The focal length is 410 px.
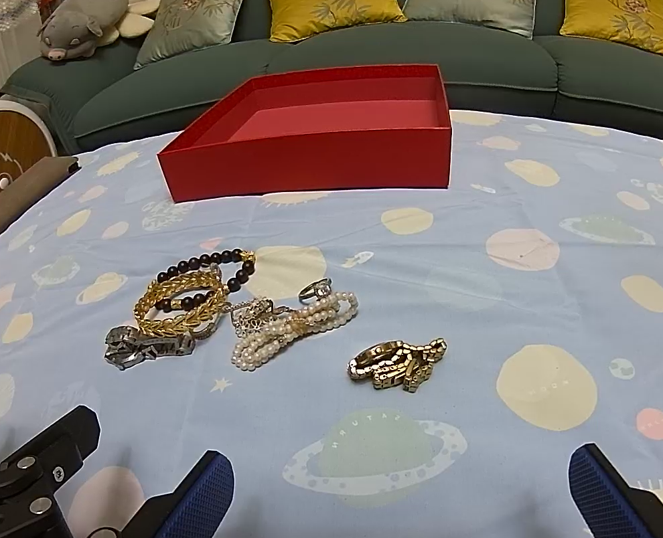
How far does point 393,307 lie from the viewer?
21.6 centimetres

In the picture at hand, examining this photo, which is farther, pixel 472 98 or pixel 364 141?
pixel 472 98

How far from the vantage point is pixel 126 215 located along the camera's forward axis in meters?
0.36

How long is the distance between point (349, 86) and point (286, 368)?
405 millimetres

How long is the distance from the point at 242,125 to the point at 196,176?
0.595 feet

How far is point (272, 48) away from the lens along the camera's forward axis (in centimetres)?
106.1

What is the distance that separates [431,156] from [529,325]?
151 mm

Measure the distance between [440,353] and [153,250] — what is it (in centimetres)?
23.0

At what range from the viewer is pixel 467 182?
1.019 feet

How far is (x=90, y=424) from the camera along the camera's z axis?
0.433 ft

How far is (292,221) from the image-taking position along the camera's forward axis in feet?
0.96

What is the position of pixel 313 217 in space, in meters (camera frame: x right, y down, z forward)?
(-0.014, -0.037, 0.294)

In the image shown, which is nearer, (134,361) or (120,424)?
(120,424)

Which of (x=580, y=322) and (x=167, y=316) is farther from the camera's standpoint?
(x=167, y=316)

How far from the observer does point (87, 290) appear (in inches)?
11.02

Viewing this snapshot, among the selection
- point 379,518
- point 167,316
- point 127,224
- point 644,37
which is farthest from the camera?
point 644,37

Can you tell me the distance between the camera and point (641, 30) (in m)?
0.86

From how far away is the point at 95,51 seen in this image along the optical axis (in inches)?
45.95

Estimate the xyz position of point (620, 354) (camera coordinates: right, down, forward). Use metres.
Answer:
(0.144, 0.039, 0.167)

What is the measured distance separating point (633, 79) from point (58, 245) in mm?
1158

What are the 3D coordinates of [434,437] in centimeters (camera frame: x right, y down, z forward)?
(4.1, 6.9, 15.5)

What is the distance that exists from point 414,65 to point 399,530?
481 millimetres

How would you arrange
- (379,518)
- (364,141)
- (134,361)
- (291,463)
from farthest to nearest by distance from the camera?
(364,141) → (134,361) → (291,463) → (379,518)
